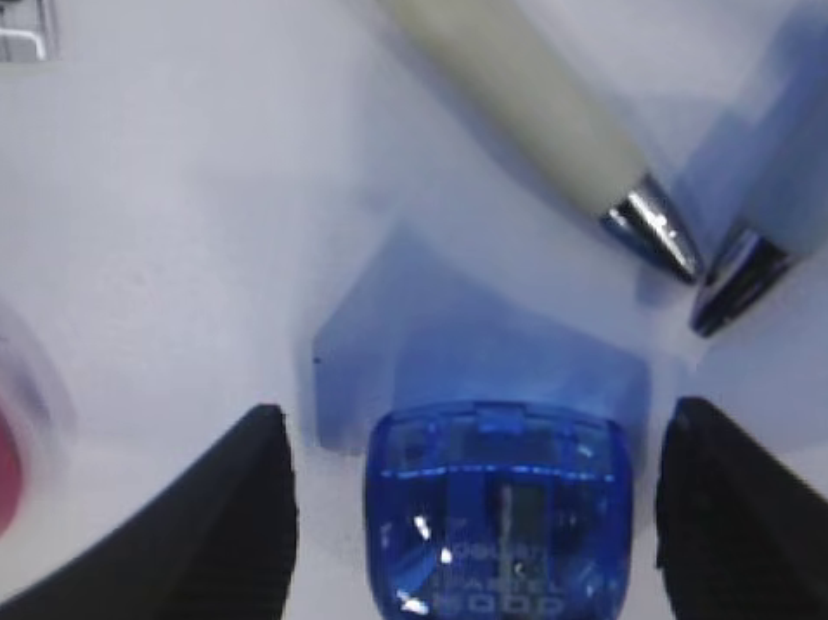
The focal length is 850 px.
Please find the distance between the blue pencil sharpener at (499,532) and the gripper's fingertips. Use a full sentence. Measured from the fingertips, the blue pencil sharpener at (499,532) is 1.5 cm away.
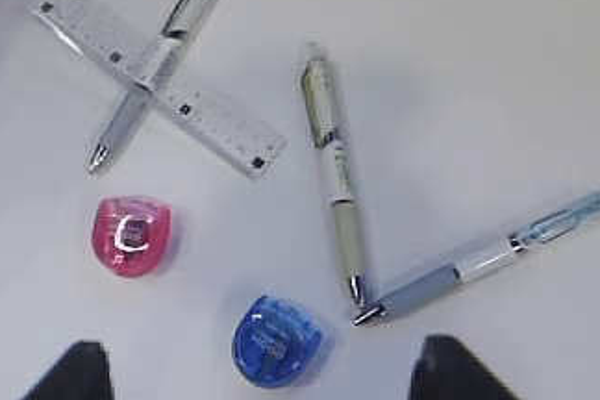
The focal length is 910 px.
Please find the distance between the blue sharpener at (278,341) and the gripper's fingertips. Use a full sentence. Measured from the fingertips, the blue sharpener at (278,341) is 31.5 cm away.
